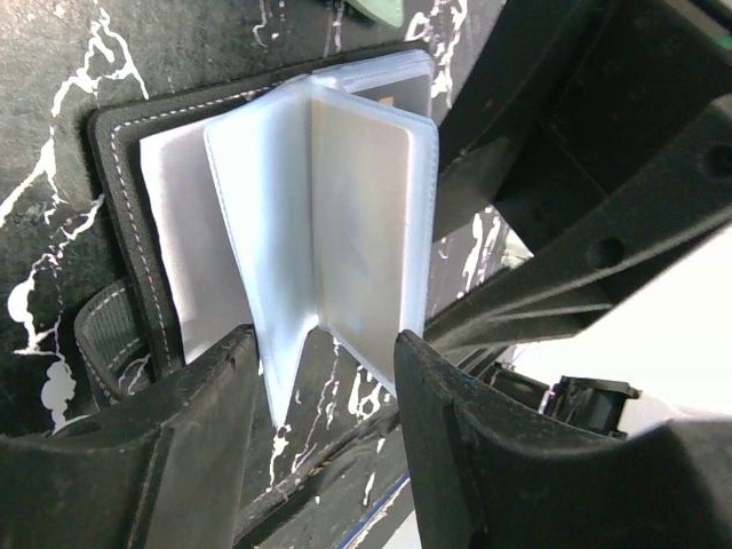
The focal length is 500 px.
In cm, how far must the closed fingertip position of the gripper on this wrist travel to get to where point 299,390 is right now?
8.0

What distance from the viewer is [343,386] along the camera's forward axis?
10.10 inches

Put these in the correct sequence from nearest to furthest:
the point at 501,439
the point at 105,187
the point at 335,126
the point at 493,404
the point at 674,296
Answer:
the point at 501,439 → the point at 493,404 → the point at 105,187 → the point at 335,126 → the point at 674,296

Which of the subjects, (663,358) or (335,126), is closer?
(335,126)

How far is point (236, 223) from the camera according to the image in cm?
13.6

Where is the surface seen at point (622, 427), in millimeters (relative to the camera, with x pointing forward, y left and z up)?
(441, -222, -133)

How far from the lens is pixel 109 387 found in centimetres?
12.2

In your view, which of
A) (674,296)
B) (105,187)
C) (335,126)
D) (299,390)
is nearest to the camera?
(105,187)

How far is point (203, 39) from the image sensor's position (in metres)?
0.13

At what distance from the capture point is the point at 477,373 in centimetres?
50.1

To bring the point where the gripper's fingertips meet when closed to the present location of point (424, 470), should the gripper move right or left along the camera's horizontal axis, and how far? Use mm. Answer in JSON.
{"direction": "right", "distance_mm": 25}

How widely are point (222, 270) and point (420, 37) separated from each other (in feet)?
0.47

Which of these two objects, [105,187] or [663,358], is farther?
[663,358]

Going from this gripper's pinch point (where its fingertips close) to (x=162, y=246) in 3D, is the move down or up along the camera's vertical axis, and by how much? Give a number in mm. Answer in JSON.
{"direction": "up", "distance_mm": 27}

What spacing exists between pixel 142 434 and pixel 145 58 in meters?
0.09

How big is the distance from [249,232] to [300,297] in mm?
36

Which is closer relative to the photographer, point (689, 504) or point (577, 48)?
point (689, 504)

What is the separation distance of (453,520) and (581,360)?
2.477 ft

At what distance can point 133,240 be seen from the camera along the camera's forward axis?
0.397 feet

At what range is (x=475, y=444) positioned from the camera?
0.07 meters

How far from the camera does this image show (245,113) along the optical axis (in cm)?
13.2

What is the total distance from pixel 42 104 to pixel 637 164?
0.16m

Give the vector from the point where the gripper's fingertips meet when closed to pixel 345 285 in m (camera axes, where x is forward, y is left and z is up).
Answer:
(0.012, -0.006, 0.016)

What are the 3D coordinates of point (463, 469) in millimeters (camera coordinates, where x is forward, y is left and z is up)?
(72, -14, -28)

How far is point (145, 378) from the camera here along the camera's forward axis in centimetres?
14.1

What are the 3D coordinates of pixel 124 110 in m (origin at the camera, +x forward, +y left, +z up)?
(0.110, 0.056, 0.038)

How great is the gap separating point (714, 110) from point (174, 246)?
13.2cm
